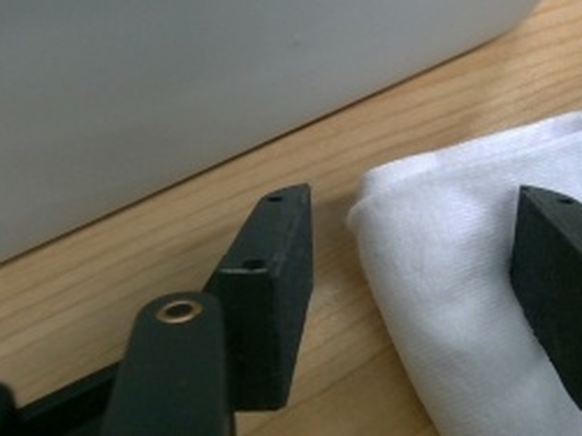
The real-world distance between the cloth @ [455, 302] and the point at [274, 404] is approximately 7.0 cm.
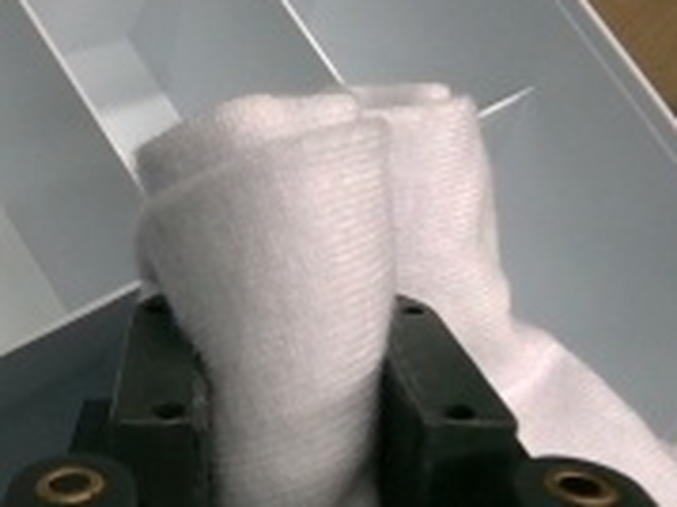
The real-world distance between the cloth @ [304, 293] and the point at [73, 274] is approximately 17.3 cm.
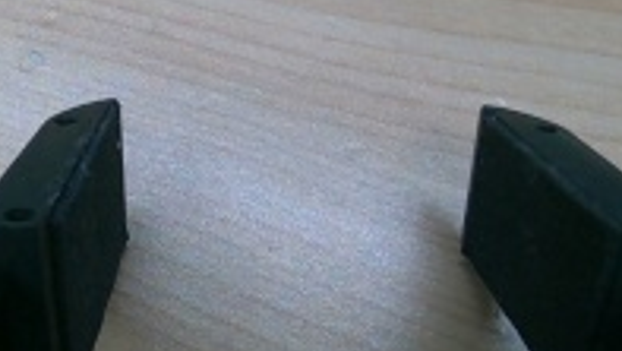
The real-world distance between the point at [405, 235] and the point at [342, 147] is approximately 1.9 cm.
